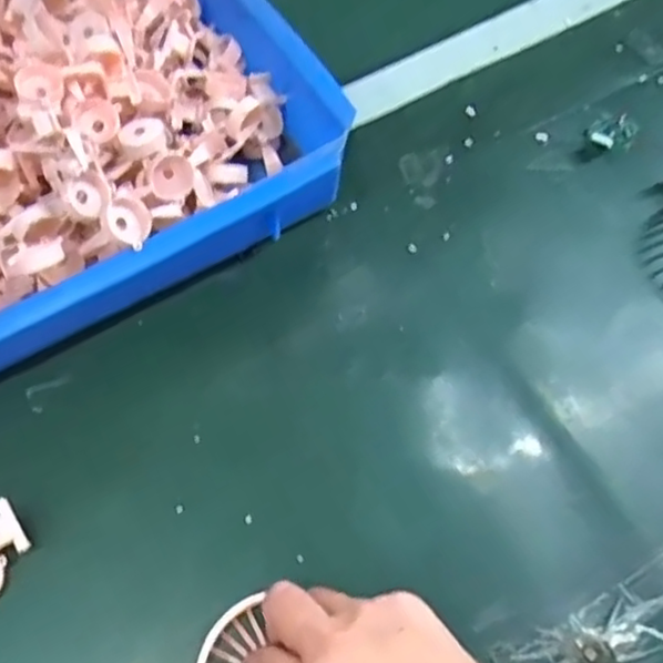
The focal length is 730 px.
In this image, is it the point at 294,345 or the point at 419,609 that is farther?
the point at 294,345

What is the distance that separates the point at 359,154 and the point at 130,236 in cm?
19.2

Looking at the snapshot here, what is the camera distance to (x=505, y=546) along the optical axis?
441mm

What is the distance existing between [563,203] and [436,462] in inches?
8.22

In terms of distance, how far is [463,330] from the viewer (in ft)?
1.577

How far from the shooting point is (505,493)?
0.449m

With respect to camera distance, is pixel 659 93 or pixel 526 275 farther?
pixel 659 93

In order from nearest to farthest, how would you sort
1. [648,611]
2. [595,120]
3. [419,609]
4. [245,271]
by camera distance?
1. [419,609]
2. [648,611]
3. [245,271]
4. [595,120]

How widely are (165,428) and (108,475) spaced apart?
0.151 ft

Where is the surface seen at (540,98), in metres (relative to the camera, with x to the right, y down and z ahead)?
(0.149, -0.174, 0.564)

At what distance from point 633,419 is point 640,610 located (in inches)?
4.24

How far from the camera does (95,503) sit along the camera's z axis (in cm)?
43.8

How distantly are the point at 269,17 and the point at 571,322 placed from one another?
0.282m

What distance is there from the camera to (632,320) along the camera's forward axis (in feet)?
1.640

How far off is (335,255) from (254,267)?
0.056 metres

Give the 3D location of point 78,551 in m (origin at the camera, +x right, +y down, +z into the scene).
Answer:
(-0.157, 0.134, 0.431)

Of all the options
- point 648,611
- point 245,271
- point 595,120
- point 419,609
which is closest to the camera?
point 419,609

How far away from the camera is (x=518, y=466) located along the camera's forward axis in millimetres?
454

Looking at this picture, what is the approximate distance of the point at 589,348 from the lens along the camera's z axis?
487 millimetres

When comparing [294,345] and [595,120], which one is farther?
[595,120]

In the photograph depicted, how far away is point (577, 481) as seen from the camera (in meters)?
0.454

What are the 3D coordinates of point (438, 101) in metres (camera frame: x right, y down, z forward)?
(0.075, -0.172, 0.552)

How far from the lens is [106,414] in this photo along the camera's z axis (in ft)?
1.468
